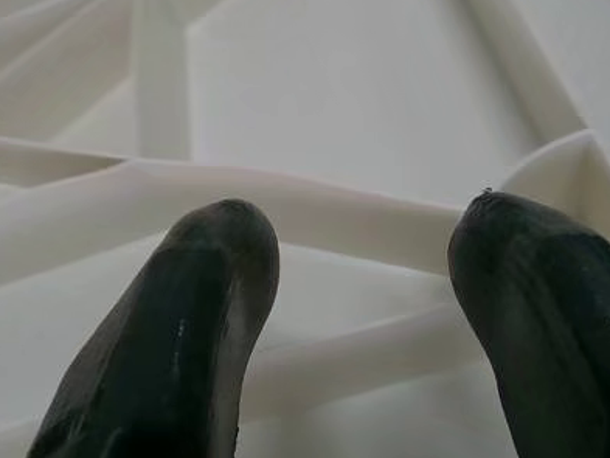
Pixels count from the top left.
1. Which of pixel (x=396, y=3) or pixel (x=609, y=412) is the shorter distance from the camera?
pixel (x=609, y=412)
2. Range to pixel (x=373, y=33)?
17.2 centimetres
3. Pixel (x=519, y=204) or pixel (x=25, y=303), which one's closer?
pixel (x=519, y=204)
4. What's the camera's distance to pixel (x=258, y=323)?
9.2 centimetres
5. the depth at pixel (x=528, y=244)?
7.5 centimetres
6. If you stretched a string from pixel (x=519, y=204) straight to pixel (x=609, y=412), how long would it be?
3.4 centimetres
